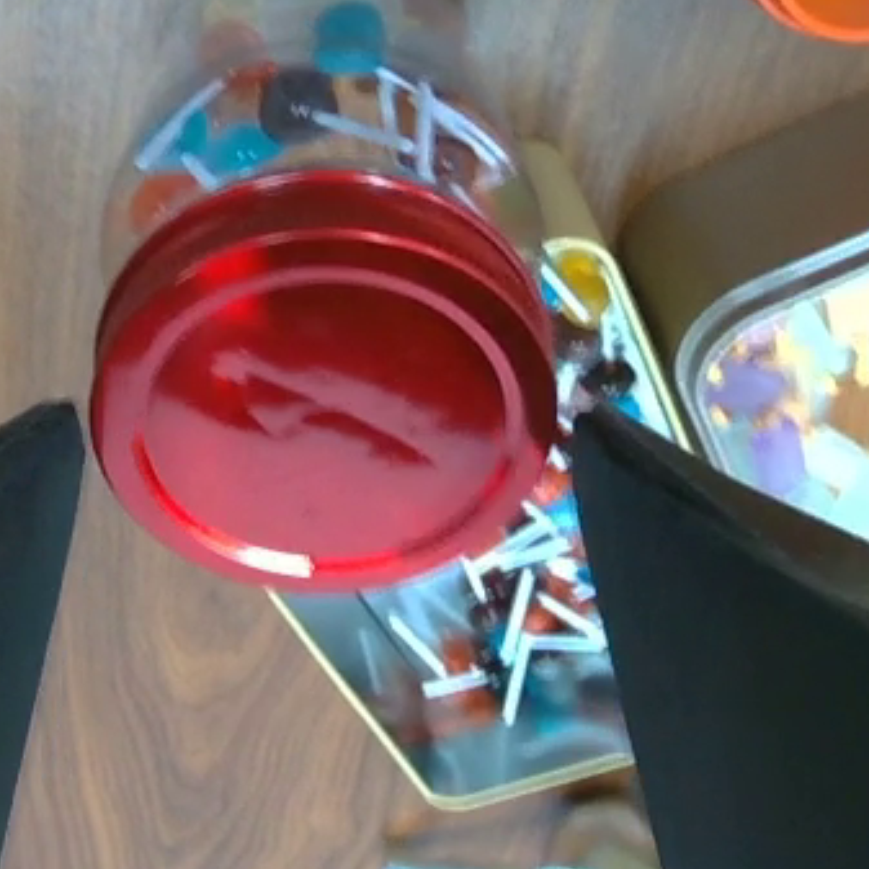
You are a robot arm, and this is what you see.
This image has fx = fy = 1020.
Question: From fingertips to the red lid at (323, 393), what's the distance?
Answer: 0.018 m

